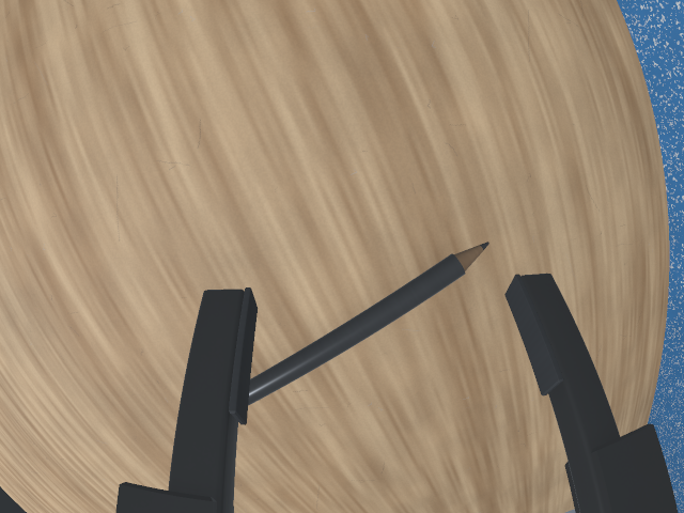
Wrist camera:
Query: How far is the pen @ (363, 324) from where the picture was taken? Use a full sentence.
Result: The z-distance from the camera to the pen @ (363, 324) is 12.2 cm.
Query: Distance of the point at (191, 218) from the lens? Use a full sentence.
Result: Relative to the camera, the point at (191, 218) sits at a depth of 11.4 cm.
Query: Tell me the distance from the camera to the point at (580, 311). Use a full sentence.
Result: Along the camera's viewing axis, the point at (580, 311) is 14.4 cm out.
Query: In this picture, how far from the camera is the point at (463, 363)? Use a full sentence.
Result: The camera sees the point at (463, 363) at a depth of 14.2 cm.
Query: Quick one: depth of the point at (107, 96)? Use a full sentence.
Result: The distance between the lens and the point at (107, 96) is 9.7 cm.
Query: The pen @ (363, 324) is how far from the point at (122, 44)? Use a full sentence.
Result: The distance of the point at (122, 44) from the pen @ (363, 324) is about 14.0 cm.
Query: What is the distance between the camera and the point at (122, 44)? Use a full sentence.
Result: The range from the camera to the point at (122, 44) is 9.3 cm.
